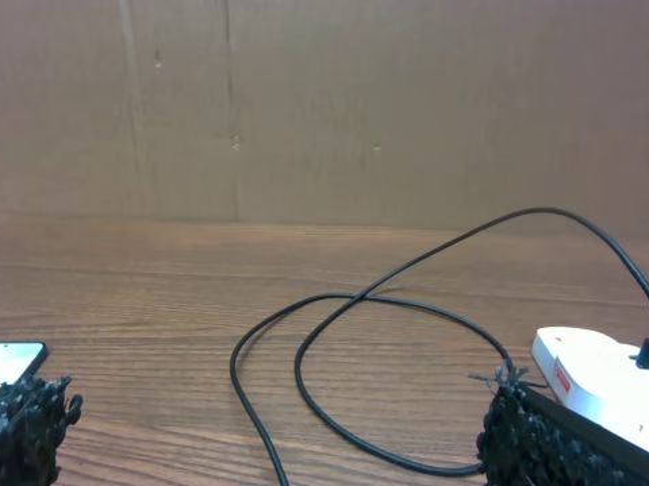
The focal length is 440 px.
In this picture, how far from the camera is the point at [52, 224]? 24.7in.
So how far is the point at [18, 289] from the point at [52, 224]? 7.7in.
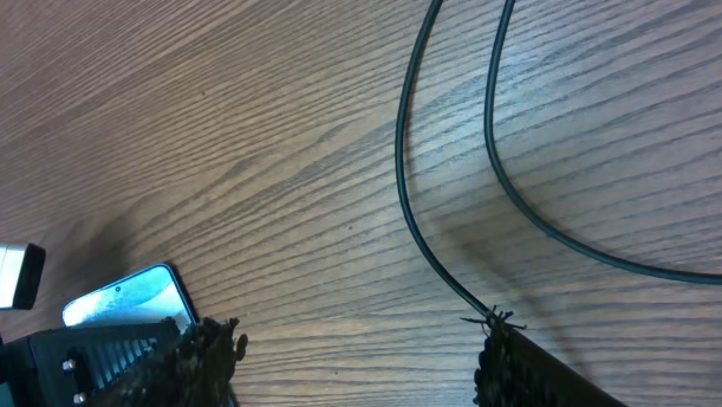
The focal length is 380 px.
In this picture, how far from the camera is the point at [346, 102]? 9.4in.
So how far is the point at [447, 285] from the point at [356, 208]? 2.8in.
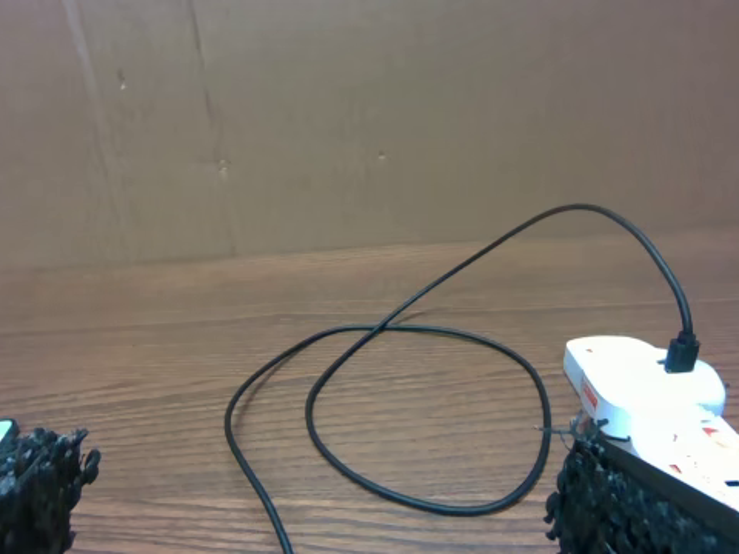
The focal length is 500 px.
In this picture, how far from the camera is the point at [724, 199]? 24.3in.
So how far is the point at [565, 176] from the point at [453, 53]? 7.7in.
